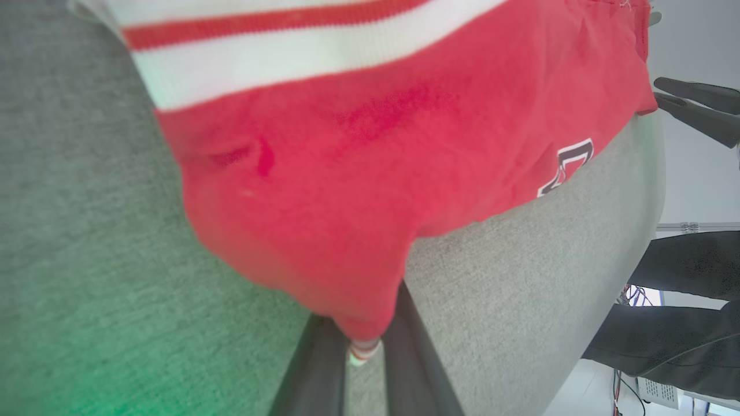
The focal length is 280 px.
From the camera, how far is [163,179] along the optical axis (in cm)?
7.9

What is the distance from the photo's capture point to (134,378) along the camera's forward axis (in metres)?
0.074

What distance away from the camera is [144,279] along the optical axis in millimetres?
76

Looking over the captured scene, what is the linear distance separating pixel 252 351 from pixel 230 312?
14 millimetres

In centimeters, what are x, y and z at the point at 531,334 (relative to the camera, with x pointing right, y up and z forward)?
(10.0, -8.5, 17.7)

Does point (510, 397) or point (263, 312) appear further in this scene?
point (510, 397)

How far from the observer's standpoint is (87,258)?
0.230ft

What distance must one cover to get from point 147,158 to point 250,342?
6.2 cm

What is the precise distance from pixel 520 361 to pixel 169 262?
0.191m

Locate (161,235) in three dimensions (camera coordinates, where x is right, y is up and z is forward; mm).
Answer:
(-58, -10, 78)

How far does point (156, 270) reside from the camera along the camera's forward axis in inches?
3.04

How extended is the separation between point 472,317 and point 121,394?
0.143 metres

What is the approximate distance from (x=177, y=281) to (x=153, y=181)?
29mm

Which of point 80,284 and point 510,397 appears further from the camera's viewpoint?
point 510,397

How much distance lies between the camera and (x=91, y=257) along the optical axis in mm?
71

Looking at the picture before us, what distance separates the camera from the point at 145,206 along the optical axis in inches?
3.02

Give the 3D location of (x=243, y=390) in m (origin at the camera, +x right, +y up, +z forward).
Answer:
(-0.039, -0.060, 0.087)

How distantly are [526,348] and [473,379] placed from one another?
52 mm

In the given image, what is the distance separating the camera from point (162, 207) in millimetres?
78

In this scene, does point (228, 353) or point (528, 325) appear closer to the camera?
point (228, 353)

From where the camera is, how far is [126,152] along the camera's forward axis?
7.5 cm
